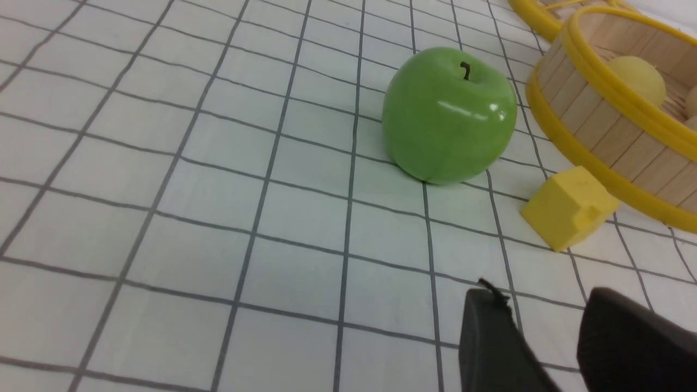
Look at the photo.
Looking at this photo, what's the depth of the surface at column 83, row 26? -> 12.2in
which is deeper the surface at column 136, row 363 or the surface at column 321, row 225 -> the surface at column 321, row 225
which is nearer, the surface at column 676, row 23 or the surface at column 126, row 153 -> the surface at column 126, row 153
The surface at column 321, row 225 is how far from the surface at column 373, row 137? -> 3.5in
The surface at column 373, row 137 — depth? -> 12.7in
